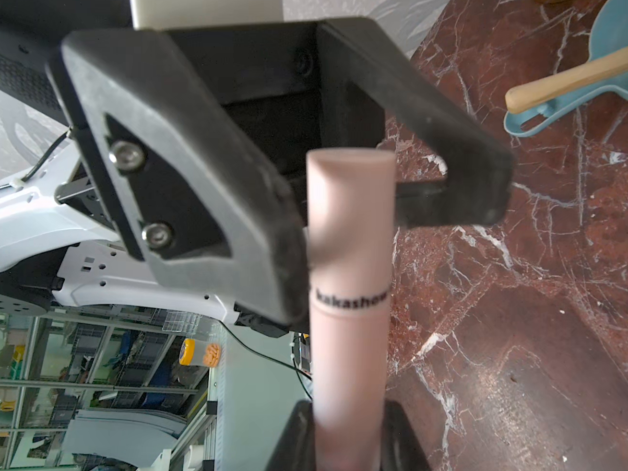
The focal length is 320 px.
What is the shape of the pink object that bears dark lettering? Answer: It is a slender cylinder with a flat end.
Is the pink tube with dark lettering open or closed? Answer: Closed
Work out how far the pink lipstick at column 352, row 337 is from the camera's viewpoint. Use a full sentence. Answer: The camera is separated from the pink lipstick at column 352, row 337 by 7.0 centimetres.
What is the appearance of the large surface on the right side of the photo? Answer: Reddish-brown marble with pale veins
